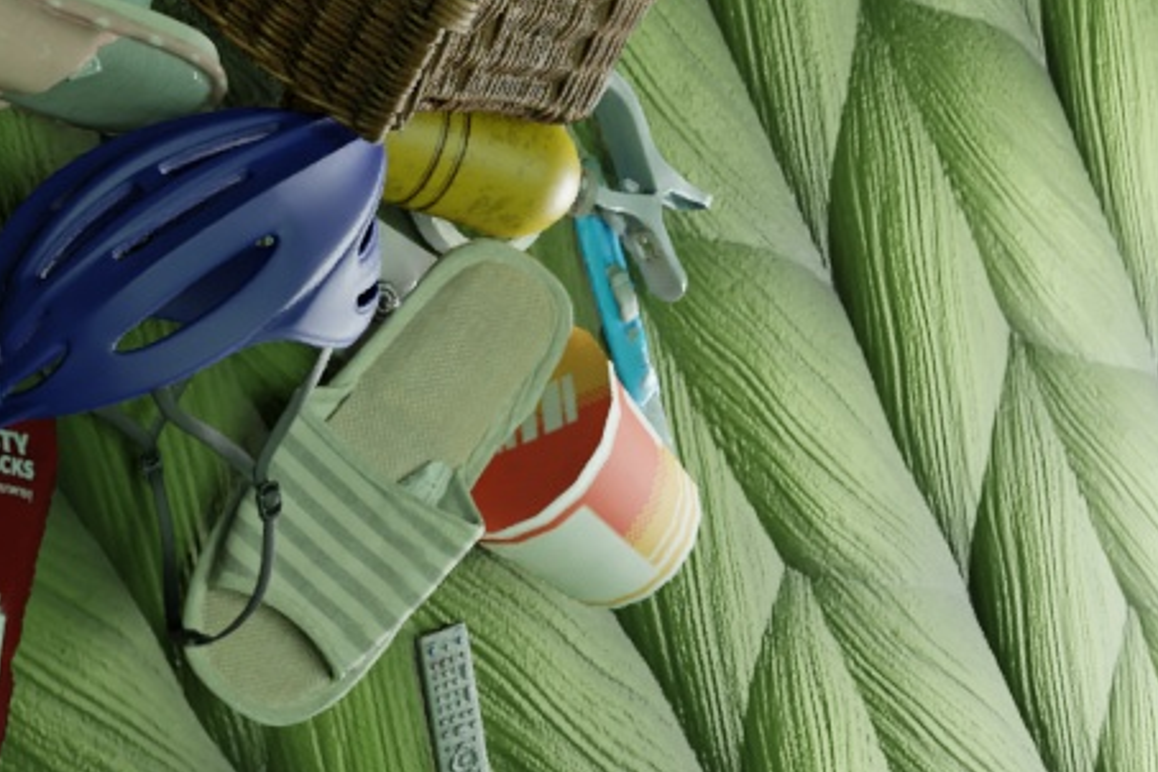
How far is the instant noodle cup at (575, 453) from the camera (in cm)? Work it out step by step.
Opposite edges: (604, 350), (481, 545)
True size ~ 12.1 cm
Size in the image = sqrt((604 - 481)**2 + (545 - 350)**2) = 231 px
Focal length ~ 2350 px
Depth = focal length * true size / size in the image = 2350 * 12.1 / 231 = 123.1 cm
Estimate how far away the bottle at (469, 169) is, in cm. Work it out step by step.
Opposite edges: (384, 157), (581, 190)
True size ~ 10.0 cm
Size in the image = sqrt((581 - 384)**2 + (190 - 157)**2) = 200 px
Depth = focal length * true size / size in the image = 2350 * 10.0 / 200 = 117.5 cm
